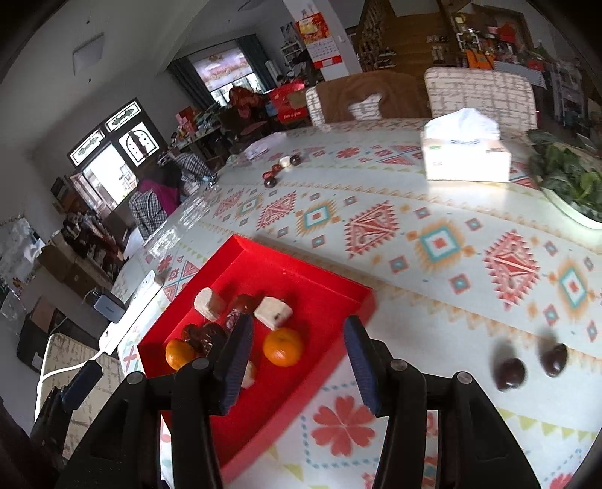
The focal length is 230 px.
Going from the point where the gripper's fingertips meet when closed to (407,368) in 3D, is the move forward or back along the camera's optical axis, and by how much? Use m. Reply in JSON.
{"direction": "back", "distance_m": 0.059}

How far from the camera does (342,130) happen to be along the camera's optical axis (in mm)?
571

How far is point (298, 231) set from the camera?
0.337m

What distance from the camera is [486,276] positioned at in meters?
0.172

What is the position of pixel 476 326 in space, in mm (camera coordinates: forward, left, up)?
(150, -156, -58)

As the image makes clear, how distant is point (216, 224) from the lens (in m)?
0.476

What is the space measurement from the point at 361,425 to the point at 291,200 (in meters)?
0.360

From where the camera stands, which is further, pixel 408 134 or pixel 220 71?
pixel 220 71

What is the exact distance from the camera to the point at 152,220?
0.979 metres

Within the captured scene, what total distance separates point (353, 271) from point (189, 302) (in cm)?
23.6

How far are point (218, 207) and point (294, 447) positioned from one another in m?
0.523

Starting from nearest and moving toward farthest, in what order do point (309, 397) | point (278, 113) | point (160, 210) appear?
point (309, 397), point (160, 210), point (278, 113)

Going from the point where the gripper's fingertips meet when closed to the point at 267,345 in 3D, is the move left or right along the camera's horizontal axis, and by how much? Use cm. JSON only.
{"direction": "left", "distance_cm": 2.8}

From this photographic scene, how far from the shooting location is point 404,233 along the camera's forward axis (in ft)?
0.832

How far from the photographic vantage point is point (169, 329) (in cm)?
29.8

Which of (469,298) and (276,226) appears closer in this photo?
(469,298)

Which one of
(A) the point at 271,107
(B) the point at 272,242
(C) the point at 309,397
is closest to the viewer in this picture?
(C) the point at 309,397

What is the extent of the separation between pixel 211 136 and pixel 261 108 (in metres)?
0.968

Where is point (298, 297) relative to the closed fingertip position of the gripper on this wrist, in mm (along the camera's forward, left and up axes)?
(125, 0, -5)

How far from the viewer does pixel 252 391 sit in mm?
197

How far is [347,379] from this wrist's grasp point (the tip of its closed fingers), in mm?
91

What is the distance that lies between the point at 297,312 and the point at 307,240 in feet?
0.366

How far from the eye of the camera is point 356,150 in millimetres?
448

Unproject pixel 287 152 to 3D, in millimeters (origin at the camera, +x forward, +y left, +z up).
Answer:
(610, 29, 307)

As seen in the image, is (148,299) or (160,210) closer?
(148,299)

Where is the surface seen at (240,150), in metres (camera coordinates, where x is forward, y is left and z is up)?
(3.064, 0.840, 1.613)

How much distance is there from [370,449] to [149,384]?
0.532ft
